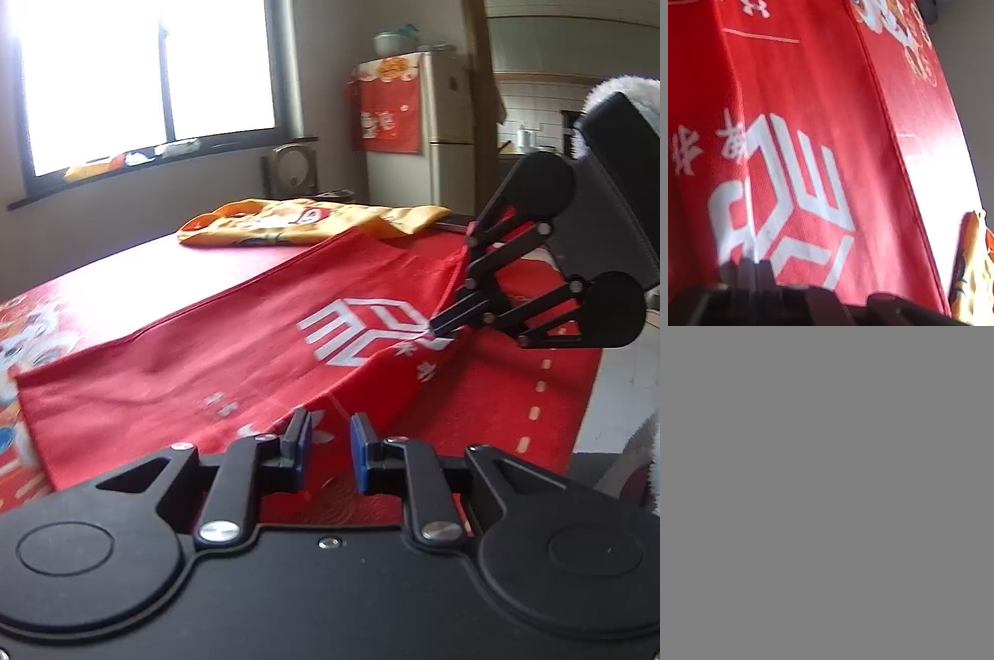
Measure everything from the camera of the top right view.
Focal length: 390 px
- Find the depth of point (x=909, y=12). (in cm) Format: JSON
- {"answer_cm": 68.5}
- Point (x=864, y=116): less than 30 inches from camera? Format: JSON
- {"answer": true}
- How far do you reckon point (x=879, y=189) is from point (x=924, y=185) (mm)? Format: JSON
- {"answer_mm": 168}
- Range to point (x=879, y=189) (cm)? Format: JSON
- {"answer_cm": 28.7}
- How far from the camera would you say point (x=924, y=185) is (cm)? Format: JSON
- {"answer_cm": 44.0}
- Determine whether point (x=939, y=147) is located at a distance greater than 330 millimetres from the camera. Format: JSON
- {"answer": true}
